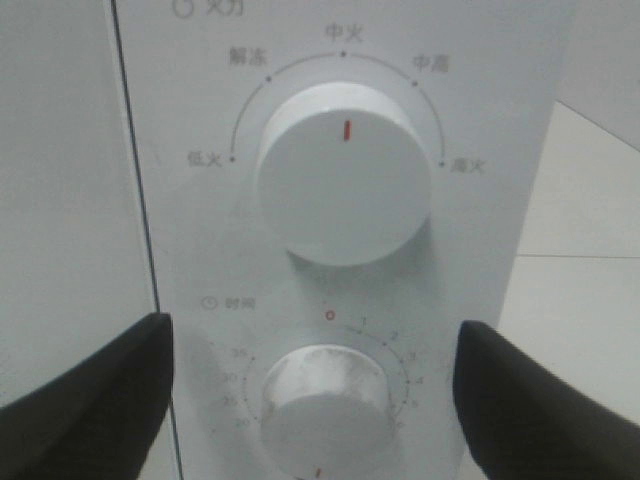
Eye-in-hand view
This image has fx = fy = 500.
**What's the as-the-crow-flies distance from the surface at [625, 439] to the surface at [335, 95]? Roughly is fine.**
About 8 centimeters.

**What's the as-the-crow-flies distance from the surface at [83, 27] to the surface at [588, 268]? Roughly is fine.**
About 41 centimeters.

**What's the as-the-crow-flies distance from the surface at [637, 132] to the surface at [598, 240]? Roughly is fine.**
About 32 centimeters.

**Say the depth of the surface at [588, 268]. Roughly is fine.**
About 41 centimeters.

